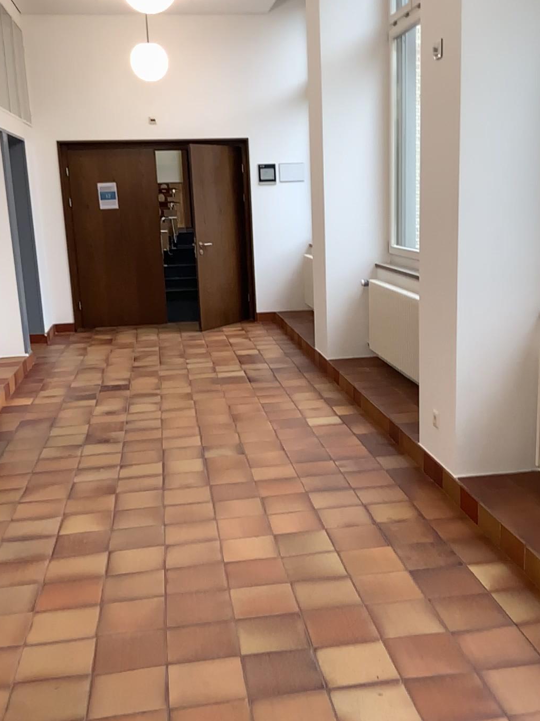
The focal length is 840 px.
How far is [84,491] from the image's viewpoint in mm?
4627

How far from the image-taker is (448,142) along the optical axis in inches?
159

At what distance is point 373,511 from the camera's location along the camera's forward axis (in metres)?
4.18

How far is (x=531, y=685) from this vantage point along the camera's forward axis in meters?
2.64

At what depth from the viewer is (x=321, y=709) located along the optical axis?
2.56 m

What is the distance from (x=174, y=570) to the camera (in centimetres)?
357

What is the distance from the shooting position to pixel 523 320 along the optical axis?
410 cm

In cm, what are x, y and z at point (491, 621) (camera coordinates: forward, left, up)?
(305, -82, -96)

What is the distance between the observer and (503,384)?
13.5ft

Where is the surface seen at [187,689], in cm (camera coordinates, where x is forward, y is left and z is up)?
(270, 27, -106)

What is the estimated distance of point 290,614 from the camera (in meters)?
3.16

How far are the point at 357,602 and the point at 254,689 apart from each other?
0.69 m

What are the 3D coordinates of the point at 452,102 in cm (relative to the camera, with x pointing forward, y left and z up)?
(396, -86, 121)
